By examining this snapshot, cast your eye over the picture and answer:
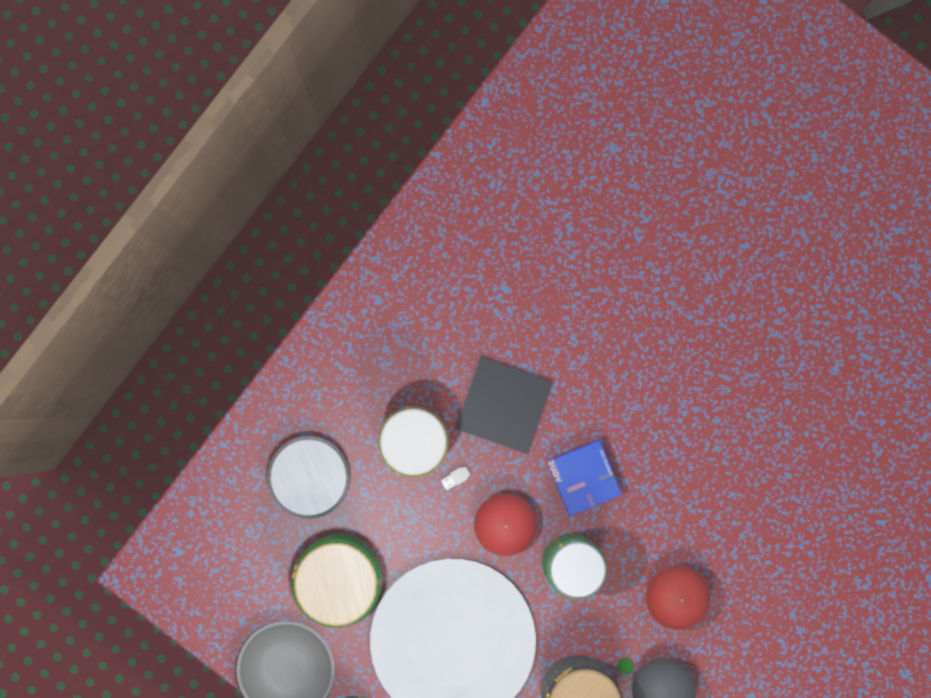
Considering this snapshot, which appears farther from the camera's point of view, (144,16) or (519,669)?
(144,16)

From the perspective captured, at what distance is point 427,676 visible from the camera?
281.1 cm

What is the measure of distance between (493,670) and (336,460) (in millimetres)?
273

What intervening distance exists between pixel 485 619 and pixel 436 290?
34.6 centimetres

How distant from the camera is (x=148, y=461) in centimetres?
355.4

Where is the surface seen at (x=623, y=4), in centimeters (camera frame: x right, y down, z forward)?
(16.5, -36.1, 283.5)

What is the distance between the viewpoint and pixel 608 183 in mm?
2830

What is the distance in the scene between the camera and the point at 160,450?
3554 mm

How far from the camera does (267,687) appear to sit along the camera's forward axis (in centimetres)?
280.7

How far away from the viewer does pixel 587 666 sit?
8.839 ft

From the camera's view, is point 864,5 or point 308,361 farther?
point 864,5

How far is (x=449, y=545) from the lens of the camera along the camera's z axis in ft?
9.248

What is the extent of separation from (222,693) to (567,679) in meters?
0.976

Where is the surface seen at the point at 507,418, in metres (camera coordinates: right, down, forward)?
(0.044, 0.072, 2.814)

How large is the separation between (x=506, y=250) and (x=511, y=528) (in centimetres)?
29.4

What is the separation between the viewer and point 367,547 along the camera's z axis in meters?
2.768

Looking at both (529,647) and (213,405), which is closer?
(529,647)
